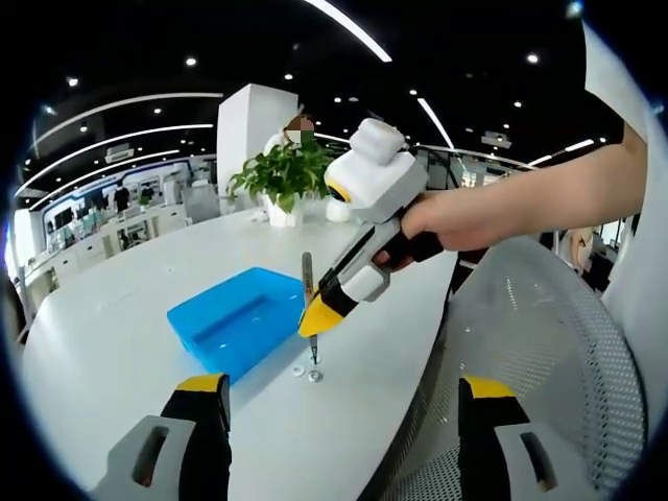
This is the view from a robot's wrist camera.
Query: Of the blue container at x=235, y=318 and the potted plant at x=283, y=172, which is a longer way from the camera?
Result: potted plant
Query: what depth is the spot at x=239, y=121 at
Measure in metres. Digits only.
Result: 2.208
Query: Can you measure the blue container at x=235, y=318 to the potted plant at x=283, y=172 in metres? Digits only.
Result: 0.490
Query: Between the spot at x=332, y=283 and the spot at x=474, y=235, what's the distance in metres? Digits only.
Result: 0.131
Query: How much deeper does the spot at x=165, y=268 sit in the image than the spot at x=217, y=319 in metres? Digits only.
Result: 0.171
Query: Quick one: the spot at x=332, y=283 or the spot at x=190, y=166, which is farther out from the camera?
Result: spot at x=190, y=166
